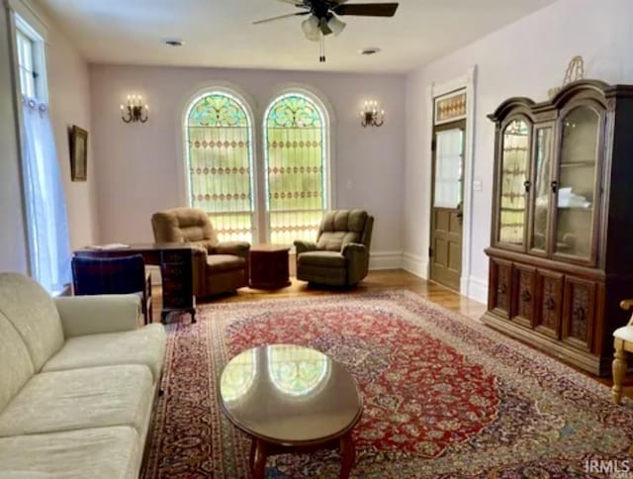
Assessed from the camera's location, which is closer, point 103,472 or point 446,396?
point 103,472

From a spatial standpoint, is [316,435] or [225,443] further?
[225,443]

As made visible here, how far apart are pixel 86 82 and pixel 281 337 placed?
4074mm

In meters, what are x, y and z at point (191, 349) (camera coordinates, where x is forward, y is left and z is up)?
(3.83, 1.02, -0.90)

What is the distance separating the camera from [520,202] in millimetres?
4109

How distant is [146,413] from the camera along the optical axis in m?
2.09

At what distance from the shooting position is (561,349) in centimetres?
357

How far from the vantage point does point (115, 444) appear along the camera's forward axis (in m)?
1.64

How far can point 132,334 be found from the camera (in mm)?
2803

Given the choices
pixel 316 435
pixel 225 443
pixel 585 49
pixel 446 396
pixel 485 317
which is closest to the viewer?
pixel 316 435

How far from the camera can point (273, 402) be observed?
201 cm

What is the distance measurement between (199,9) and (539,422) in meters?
4.01

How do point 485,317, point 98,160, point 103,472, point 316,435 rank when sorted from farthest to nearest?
point 98,160
point 485,317
point 316,435
point 103,472

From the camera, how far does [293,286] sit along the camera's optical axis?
19.9 feet

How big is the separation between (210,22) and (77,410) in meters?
3.69

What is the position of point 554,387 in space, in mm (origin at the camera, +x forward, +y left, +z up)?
(3059, -1548, -962)

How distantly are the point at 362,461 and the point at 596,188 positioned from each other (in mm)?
2461

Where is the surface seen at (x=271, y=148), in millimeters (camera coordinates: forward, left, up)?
(6637, 636, 1278)

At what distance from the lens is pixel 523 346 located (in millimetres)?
3797

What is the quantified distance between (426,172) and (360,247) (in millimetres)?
1520

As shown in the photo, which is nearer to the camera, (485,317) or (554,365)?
(554,365)

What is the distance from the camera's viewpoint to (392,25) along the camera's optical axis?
14.8 feet

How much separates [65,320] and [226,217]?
3878 millimetres
